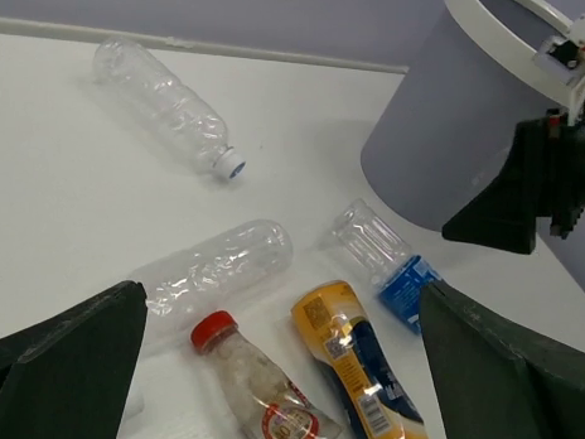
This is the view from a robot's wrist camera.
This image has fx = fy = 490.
the red-capped bottle @ (x=260, y=392) observed depth (centimetres)	40.1
further back: point (x=478, y=312) or the bin @ (x=449, y=134)	bin @ (x=449, y=134)
the red-capped bottle @ (x=260, y=392) / point (x=371, y=143) distance (centimetres)	42.7
